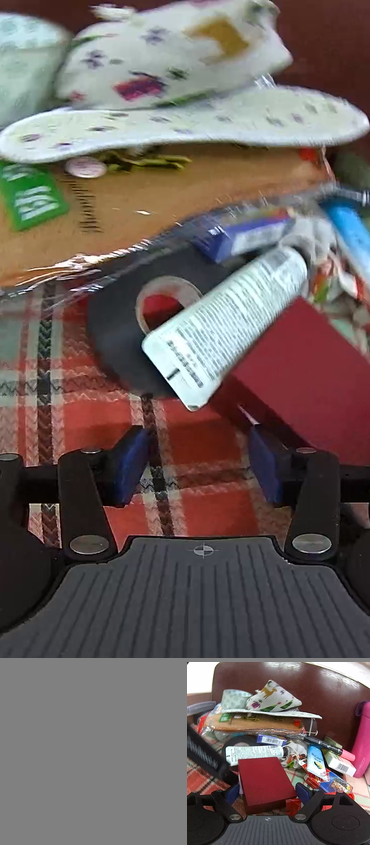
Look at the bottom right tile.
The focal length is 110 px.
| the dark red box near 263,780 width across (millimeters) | 57 |
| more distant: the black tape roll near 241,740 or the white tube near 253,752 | black tape roll |
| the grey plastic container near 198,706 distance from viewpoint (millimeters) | 297 |
